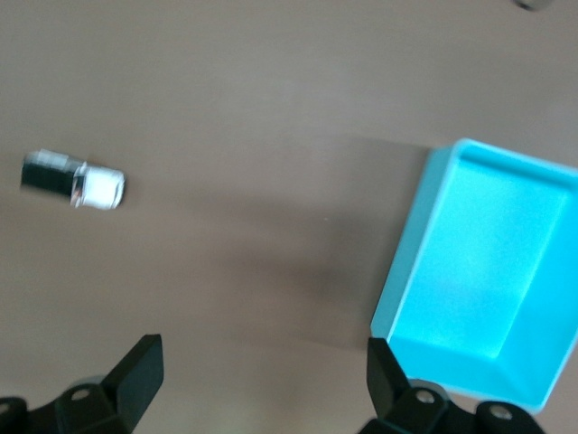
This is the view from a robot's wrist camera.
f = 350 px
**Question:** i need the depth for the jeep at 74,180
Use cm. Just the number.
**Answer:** 46.8

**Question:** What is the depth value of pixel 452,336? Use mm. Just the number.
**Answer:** 563

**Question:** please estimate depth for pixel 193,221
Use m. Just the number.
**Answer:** 0.533

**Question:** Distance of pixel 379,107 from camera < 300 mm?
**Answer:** No.

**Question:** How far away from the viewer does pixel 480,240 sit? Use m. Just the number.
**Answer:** 0.531

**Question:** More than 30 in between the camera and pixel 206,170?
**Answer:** No.

